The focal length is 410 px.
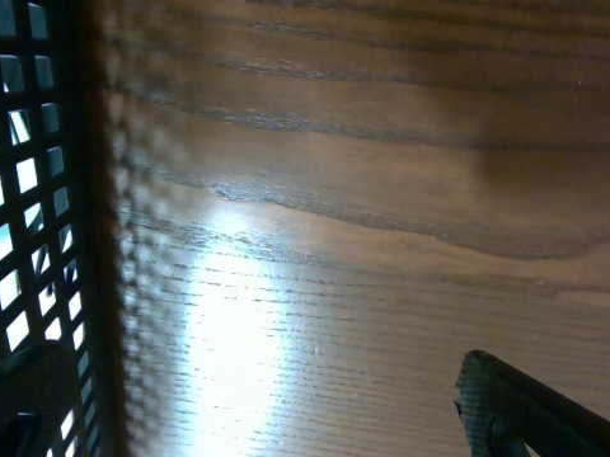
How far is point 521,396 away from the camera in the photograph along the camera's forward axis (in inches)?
3.05

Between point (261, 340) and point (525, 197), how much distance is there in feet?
0.36

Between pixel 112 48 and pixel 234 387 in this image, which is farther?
pixel 234 387

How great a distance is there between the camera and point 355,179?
0.14 meters

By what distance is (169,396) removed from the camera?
0.583ft

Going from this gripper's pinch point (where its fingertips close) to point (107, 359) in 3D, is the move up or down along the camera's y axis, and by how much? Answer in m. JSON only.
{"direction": "down", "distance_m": 0.021}

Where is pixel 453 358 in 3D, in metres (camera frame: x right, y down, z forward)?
(0.058, 0.051, 0.169)

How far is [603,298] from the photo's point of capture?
0.16m

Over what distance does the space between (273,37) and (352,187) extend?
0.05 meters

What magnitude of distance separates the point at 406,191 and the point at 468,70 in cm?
4.1

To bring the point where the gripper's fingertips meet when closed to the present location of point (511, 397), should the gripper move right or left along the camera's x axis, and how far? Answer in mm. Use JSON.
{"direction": "right", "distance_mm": 48}

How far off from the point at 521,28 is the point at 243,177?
0.307ft

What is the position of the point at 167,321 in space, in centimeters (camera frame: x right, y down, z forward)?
(-5.6, 3.8, 16.3)

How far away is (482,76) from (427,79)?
1.6cm

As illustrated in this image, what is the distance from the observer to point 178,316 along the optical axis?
162 mm

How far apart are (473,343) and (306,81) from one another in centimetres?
11.7

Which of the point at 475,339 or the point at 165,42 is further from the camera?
the point at 475,339

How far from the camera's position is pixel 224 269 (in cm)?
15.4

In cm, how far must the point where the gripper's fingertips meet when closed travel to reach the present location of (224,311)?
7.0

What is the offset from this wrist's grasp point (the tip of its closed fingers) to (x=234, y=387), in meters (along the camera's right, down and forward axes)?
(-0.020, 0.034, 0.081)

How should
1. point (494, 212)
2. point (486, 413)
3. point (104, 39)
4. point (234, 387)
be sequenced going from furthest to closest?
1. point (234, 387)
2. point (494, 212)
3. point (104, 39)
4. point (486, 413)

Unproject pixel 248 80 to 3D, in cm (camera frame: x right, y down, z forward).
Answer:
(-1.8, -4.7, 12.9)

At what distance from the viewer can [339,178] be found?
0.463 feet

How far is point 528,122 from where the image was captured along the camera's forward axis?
135 mm

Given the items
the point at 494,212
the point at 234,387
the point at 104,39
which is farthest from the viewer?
the point at 234,387

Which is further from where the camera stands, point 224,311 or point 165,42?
point 224,311

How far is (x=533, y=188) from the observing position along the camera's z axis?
14.3 cm
